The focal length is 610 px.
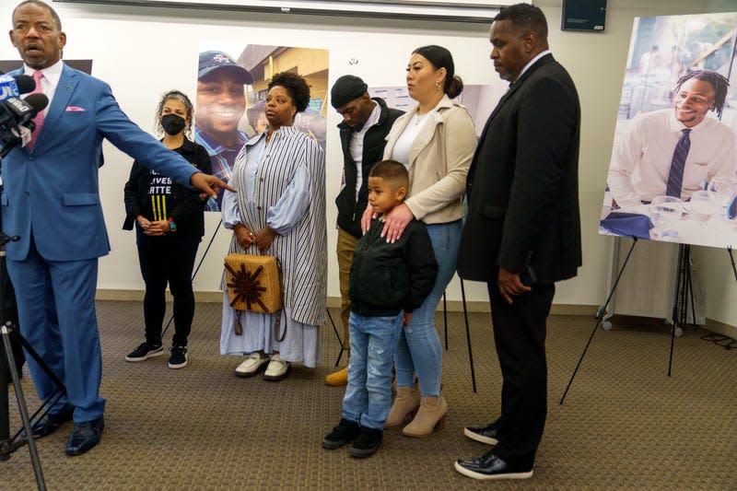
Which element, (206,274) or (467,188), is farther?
(206,274)

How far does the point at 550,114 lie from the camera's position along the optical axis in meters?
1.91

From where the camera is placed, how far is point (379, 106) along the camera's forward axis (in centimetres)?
308

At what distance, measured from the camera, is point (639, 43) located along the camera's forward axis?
3.55m

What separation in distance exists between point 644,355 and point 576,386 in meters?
1.05

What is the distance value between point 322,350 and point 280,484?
5.90 ft

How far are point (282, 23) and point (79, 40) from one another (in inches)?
65.2

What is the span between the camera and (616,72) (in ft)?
17.1

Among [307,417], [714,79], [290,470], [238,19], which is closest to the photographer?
[290,470]

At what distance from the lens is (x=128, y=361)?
3.47m

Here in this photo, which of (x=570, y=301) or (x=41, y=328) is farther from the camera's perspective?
(x=570, y=301)

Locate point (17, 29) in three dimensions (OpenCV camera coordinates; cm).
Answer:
(-128, -79, 221)

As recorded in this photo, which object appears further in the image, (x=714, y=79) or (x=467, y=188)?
(x=714, y=79)

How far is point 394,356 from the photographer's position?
2576mm

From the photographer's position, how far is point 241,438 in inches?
96.7

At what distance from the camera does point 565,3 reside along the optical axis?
5.08 m

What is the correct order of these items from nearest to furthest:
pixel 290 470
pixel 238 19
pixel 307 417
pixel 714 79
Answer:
1. pixel 290 470
2. pixel 307 417
3. pixel 714 79
4. pixel 238 19

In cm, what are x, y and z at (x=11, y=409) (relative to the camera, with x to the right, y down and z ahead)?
(-156, 72, 266)

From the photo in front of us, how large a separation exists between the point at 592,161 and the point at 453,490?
12.9 feet

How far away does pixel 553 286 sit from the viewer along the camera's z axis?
210 cm

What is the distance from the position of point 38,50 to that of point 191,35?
300 cm

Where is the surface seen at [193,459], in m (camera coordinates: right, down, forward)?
(-0.64, 0.79, 2.25)

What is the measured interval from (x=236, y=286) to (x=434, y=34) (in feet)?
10.0
